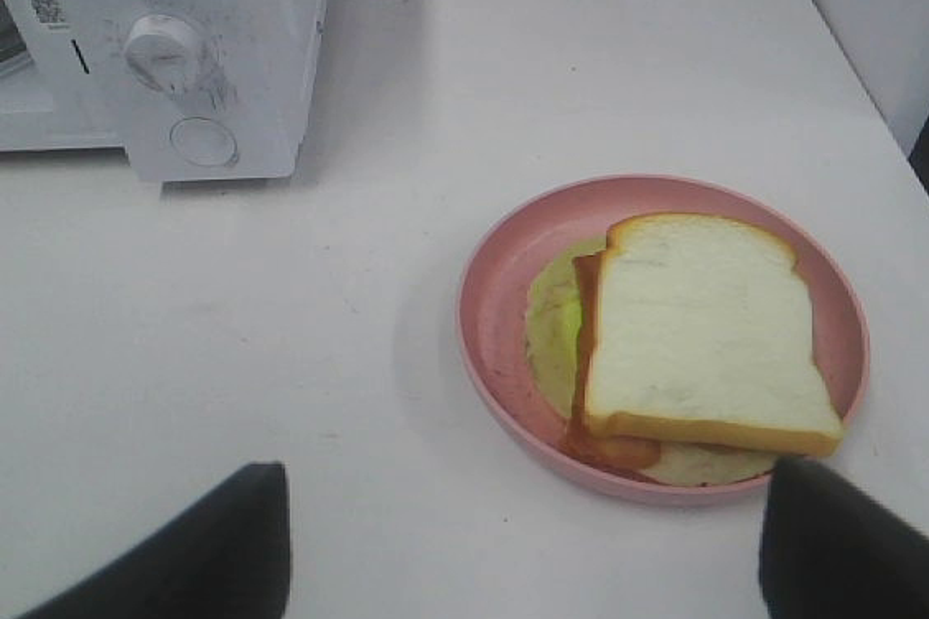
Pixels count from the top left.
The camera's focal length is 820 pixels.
Question: What is the separation between the fingertips and the sandwich near (700, 339)? Answer in centimeters. Leave out the unit.
Answer: 27.3

Question: Please estimate how far the salmon-pink round plate near (496, 295) lies ahead of the gripper tips along its pointing axis. Answer in centimeters. Leave out the unit.
Answer: 32.5

Question: How much do the fingers need to go left or right to get in line with the salmon-pink round plate near (496, 295)? Answer in centimeters. Leave out the unit. Positive means right.
Answer: -1.0

